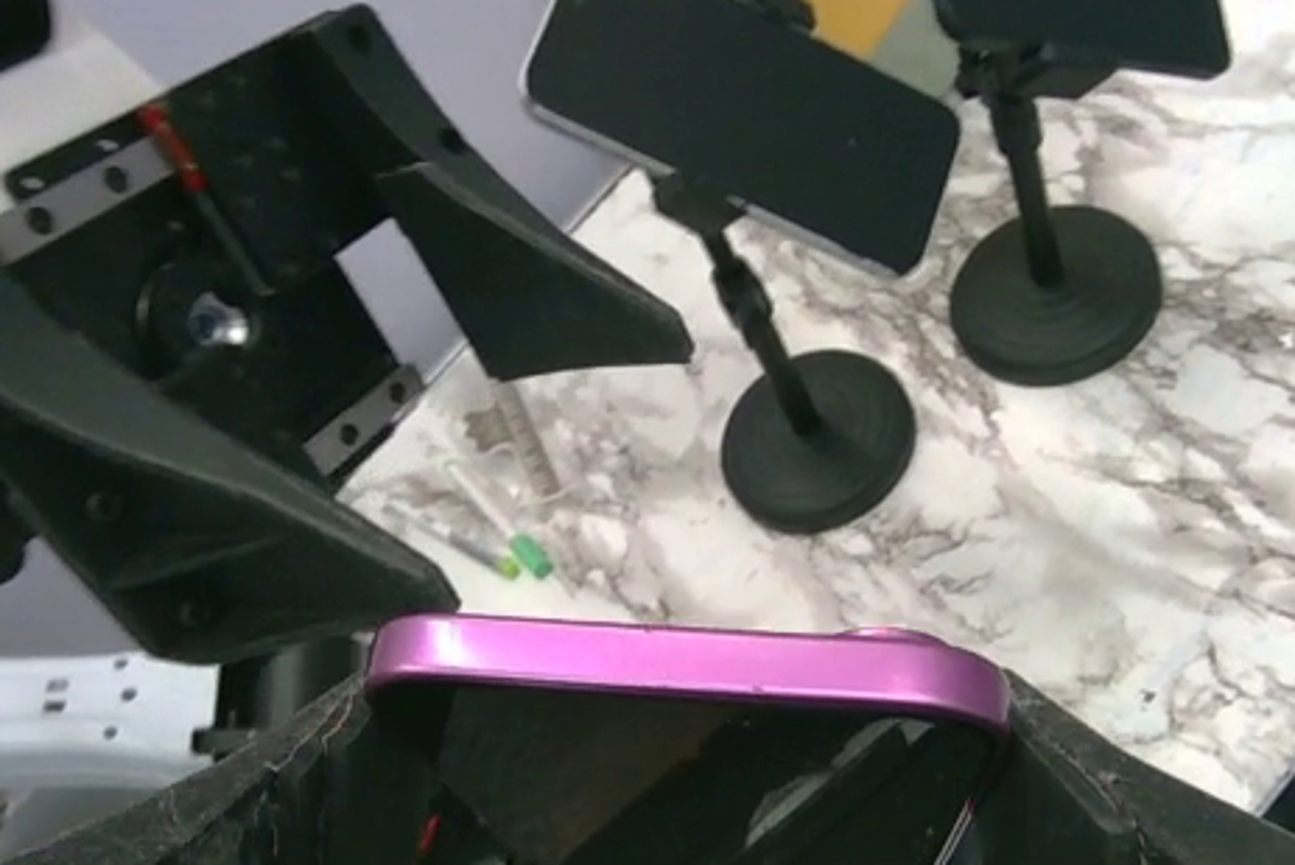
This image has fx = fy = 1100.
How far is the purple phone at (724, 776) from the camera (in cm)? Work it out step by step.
Real size ~ 6.4 cm
Endpoints: (440, 767), (982, 786)
Apparent size = sqrt((982 - 440)**2 + (786 - 767)**2) = 542 px
Distance = focal length * real size / apparent size = 1100 * 6.4 / 542 = 13.0 cm
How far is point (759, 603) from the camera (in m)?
0.590
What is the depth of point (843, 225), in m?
0.370
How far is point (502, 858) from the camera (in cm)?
57.4
